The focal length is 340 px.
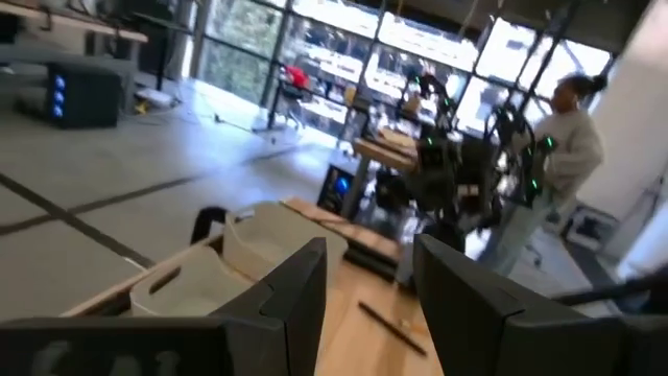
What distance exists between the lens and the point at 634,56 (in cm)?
352.3

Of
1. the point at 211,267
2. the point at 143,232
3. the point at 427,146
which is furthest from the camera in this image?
the point at 143,232

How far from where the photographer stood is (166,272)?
0.42 m

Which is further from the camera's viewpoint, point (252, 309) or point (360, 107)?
point (360, 107)

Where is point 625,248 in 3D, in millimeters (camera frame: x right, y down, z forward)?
(3330, 658, 3863)

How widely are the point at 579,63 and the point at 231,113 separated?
422.5cm

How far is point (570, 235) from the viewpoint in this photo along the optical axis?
405.9 cm

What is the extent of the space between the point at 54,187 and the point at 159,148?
3.365 feet

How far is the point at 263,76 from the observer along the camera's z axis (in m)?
4.49

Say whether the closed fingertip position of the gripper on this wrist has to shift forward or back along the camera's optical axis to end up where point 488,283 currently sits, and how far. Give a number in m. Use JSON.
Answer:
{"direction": "back", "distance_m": 0.038}

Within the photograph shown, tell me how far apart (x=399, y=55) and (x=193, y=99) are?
2741 mm

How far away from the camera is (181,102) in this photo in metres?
4.27

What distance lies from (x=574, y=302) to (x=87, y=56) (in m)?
3.67

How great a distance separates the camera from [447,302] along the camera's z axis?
8.0 centimetres

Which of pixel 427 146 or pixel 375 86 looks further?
pixel 375 86

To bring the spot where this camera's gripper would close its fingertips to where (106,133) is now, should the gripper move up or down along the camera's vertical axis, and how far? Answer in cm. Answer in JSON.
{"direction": "up", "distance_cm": 51.3}

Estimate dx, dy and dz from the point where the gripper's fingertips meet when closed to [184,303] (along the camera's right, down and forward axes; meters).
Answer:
(-0.212, 0.129, 0.334)

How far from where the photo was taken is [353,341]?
1.692 feet

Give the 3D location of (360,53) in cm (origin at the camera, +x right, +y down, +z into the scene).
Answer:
(28.0, -165.3, 406.6)

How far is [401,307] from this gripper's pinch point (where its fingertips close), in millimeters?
568

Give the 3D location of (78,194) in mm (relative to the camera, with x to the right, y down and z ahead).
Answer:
(-1506, 22, 1948)

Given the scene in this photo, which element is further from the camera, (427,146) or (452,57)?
(452,57)

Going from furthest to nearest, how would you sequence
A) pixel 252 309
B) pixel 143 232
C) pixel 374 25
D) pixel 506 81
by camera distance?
pixel 374 25
pixel 506 81
pixel 143 232
pixel 252 309

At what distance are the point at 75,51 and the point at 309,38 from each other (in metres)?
2.42

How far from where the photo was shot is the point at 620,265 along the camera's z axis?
376.0 centimetres

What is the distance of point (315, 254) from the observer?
0.297ft

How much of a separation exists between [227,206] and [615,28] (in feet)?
14.12
